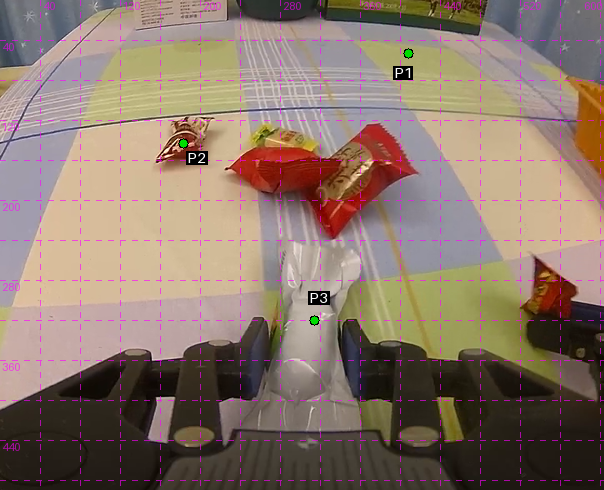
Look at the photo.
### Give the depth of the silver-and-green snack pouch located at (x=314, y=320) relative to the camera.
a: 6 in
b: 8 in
a

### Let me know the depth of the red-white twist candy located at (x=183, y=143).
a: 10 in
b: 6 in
a

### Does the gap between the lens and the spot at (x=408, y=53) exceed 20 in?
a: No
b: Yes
a

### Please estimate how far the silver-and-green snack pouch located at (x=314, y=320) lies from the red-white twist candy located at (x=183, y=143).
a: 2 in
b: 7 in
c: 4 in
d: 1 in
b

